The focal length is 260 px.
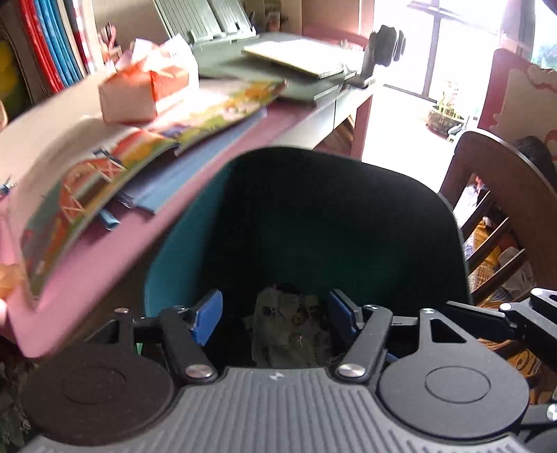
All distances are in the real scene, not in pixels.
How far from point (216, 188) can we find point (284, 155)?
0.08 metres

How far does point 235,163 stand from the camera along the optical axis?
9.58 inches

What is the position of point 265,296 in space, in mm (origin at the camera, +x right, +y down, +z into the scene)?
(-16, 98, 392)

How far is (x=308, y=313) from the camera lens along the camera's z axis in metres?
0.39

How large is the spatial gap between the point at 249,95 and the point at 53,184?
0.890 ft

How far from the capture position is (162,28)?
1.438 feet

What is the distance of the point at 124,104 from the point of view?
0.25 m

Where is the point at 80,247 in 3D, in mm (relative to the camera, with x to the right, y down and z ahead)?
(-162, 13, 172)

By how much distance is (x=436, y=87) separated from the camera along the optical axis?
6.277 feet

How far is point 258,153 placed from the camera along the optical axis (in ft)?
0.84

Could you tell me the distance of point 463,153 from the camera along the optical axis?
0.32 m

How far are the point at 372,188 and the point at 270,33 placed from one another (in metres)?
0.70

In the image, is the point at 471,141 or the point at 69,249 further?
the point at 471,141

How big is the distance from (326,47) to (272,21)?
429 mm

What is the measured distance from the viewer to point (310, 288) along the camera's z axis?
1.302ft

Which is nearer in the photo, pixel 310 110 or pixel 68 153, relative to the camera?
pixel 68 153

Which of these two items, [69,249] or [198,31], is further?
[198,31]

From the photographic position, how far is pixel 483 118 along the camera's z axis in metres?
0.63

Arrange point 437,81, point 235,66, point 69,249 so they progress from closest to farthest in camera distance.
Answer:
point 69,249, point 235,66, point 437,81

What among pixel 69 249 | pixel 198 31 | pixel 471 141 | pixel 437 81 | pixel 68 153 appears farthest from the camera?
pixel 437 81

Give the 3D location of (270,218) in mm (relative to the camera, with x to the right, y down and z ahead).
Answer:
(-7, -16, 312)

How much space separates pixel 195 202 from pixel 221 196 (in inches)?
1.72

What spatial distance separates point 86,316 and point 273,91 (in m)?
0.33
